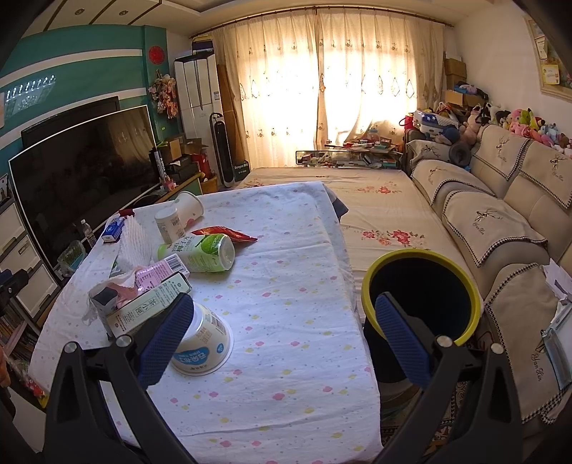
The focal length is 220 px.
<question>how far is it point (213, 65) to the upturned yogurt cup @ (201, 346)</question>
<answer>2.896 m</answer>
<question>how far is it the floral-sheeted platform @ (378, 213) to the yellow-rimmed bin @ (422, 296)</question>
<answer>1.146 m</answer>
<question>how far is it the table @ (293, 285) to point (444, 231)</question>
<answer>1.377 m</answer>
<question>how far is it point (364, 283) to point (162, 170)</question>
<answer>2.107 m</answer>
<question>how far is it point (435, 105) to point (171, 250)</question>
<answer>3.104 m</answer>
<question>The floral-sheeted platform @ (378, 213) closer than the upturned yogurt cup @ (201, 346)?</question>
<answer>nope</answer>
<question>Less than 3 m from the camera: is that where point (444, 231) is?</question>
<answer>yep</answer>
